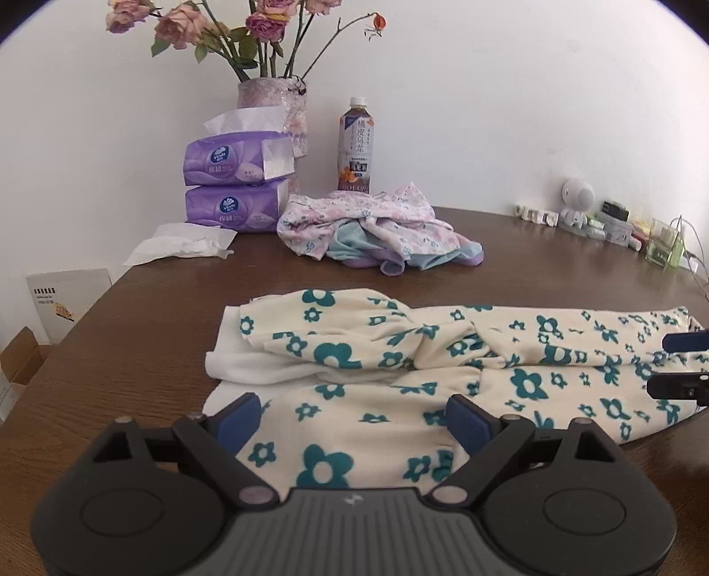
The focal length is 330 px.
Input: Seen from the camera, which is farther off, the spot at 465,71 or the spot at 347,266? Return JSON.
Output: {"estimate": "spot at 465,71"}
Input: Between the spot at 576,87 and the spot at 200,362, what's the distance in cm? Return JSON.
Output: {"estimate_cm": 91.6}
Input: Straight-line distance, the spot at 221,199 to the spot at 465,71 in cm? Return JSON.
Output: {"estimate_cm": 54.7}
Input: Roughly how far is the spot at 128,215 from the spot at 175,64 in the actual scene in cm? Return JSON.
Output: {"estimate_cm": 37.6}
